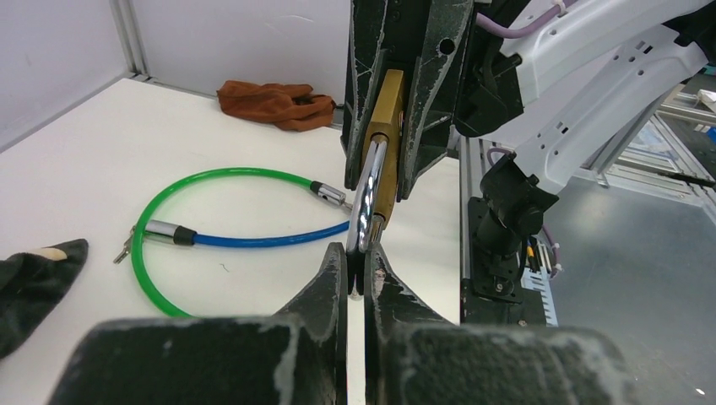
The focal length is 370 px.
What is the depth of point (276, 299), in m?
0.443
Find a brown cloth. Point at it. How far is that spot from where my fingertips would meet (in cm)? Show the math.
Where the fingertips would meet: pixel (359, 249), depth ≈ 14.9 cm
Brown cloth: pixel (279, 105), depth ≈ 69.5 cm
Ahead = object depth - fingertip depth = 69.5 - 14.9 = 54.6 cm
Right of the fingertips ≈ -15.9 cm
Down from the fingertips ≈ -20.7 cm
Distance = √(ahead² + right² + down²) = √(54.6² + (-15.9)² + (-20.7)²) = 60.5 cm
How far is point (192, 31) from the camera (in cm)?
73.8
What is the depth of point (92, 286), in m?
0.416
